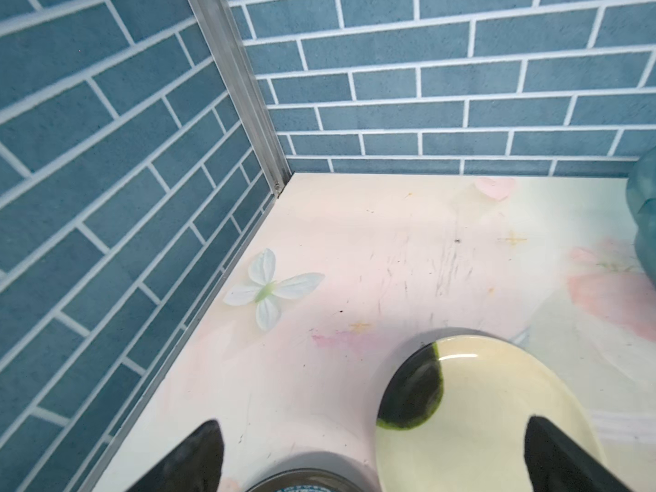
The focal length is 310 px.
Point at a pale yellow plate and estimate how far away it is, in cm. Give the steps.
Pixel: (449, 433)
Opposite edges: (377, 419), (588, 419)
Span in pixels = 588 - 377 = 211 px
Physical span ≈ 15.1 cm
Distance = focal length × physical span / span in pixels = 310 × 15.1 / 211 = 22.2 cm
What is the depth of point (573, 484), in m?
0.074
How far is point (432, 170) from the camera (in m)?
0.493
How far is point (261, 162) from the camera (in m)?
0.513
